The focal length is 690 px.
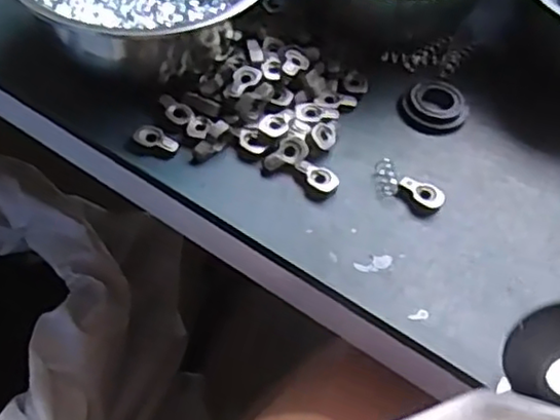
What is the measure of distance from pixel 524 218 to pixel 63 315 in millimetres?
393

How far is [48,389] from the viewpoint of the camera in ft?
1.871

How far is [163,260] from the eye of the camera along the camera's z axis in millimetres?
738

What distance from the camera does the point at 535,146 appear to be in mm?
490

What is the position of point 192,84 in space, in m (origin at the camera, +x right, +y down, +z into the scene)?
(-0.061, -0.085, 0.470)

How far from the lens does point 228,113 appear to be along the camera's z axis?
1.514ft

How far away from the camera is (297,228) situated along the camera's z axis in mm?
426

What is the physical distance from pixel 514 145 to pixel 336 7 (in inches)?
6.98

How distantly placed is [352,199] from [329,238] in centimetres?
3.3

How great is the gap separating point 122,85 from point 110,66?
0.053 feet

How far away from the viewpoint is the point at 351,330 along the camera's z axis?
0.424m

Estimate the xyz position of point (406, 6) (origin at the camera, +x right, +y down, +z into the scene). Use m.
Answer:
(0.090, -0.147, 0.513)

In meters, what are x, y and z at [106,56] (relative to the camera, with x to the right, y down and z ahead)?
(-0.122, -0.107, 0.477)

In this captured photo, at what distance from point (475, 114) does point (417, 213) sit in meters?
0.106

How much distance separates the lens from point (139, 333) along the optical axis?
688 mm

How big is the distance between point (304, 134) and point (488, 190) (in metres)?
0.124

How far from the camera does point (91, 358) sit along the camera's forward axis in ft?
1.972

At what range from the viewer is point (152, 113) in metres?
0.467

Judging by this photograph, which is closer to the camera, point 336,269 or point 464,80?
point 336,269
